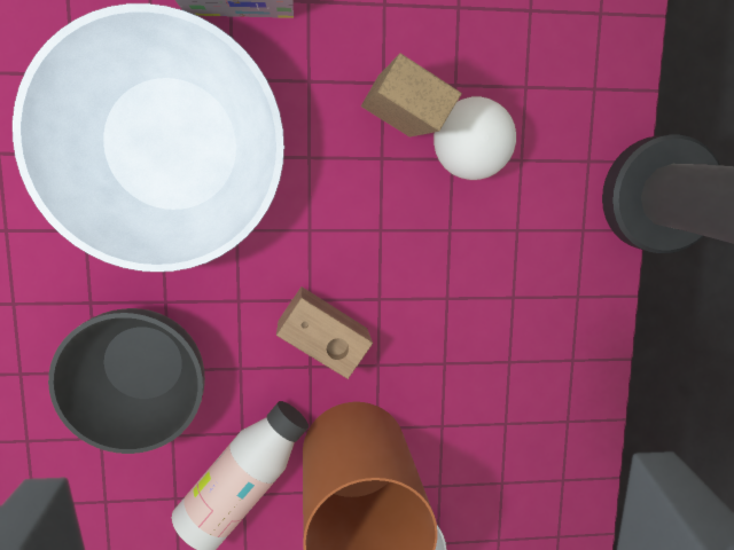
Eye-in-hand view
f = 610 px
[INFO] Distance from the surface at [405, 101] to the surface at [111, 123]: 21.3 cm
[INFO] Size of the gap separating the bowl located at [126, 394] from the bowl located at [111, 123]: 3.3 cm
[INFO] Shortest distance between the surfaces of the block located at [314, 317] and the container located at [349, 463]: 3.4 cm
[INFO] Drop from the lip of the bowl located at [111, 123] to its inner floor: 5.7 cm
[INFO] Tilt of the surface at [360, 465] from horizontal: 90°
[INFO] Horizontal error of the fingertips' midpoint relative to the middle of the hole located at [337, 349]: 6.8 cm
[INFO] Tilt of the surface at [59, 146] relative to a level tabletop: 61°
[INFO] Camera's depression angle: 77°
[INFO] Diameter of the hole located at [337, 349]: 1.6 cm
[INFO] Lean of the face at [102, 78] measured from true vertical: 32°
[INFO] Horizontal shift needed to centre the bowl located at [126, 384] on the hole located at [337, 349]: 14.4 cm
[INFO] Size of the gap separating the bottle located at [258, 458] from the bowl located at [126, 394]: 4.0 cm
